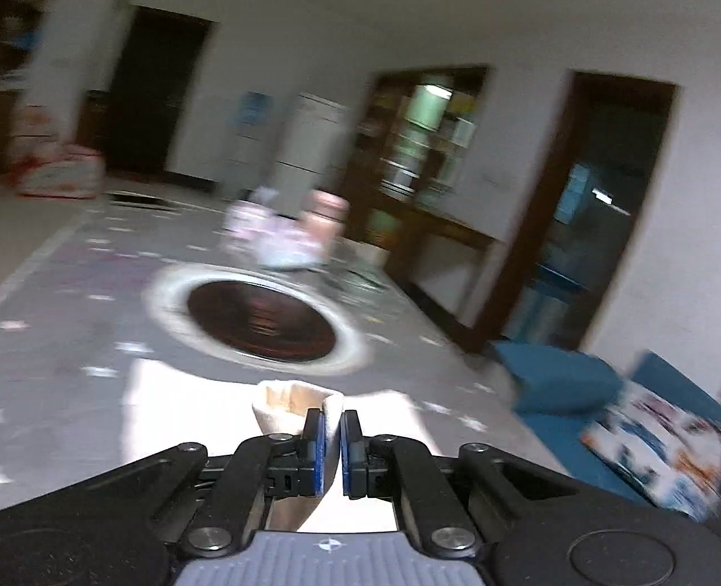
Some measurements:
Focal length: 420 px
[request] Find the distance between the spot at pixel <51, 253> and the camera.
a) 0.49 m
b) 0.34 m
[reply] a
[request] Find the distance between the spot at pixel <426, 215> and the camera.
a) 2.40 m
b) 3.89 m
[reply] a
[request] Find the distance between the spot at pixel <482, 15> and the camera.
a) 1.21 m
b) 2.94 m
c) 1.89 m
d) 0.78 m
[reply] b
[request] Find the distance between the spot at pixel <685, 238> and the camera.
a) 1.50 m
b) 2.26 m
c) 1.00 m
d) 3.41 m
[reply] a
[request] Find the distance between the spot at pixel <674, 333> and the camera.
a) 1.49 m
b) 0.61 m
c) 0.95 m
d) 2.33 m
[reply] a
[request] Find the distance between the spot at pixel <40, 44> and the camera.
a) 5.02 m
b) 2.50 m
[reply] b
[request] Measure how far the spot at pixel <51, 253> and the spot at pixel <426, 215> are from each other.
a) 2.98 m
b) 1.52 m
c) 1.08 m
d) 2.13 m
[reply] d
